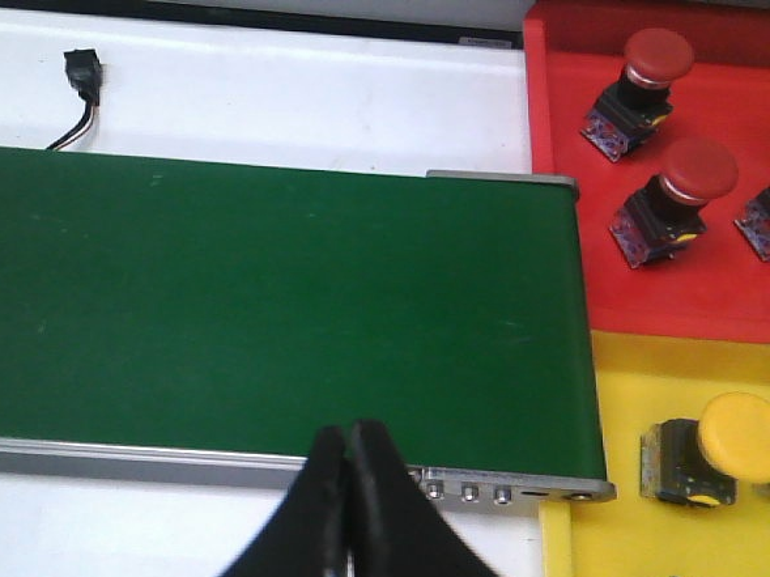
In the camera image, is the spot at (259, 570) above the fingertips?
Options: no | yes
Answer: no
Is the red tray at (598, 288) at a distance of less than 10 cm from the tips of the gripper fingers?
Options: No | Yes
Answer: No
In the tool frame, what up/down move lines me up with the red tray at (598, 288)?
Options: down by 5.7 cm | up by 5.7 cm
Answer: down by 5.7 cm
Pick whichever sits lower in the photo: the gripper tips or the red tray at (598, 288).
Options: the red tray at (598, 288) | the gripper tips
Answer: the gripper tips
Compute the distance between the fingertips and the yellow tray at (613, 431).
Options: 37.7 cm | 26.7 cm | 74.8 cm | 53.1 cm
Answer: 26.7 cm
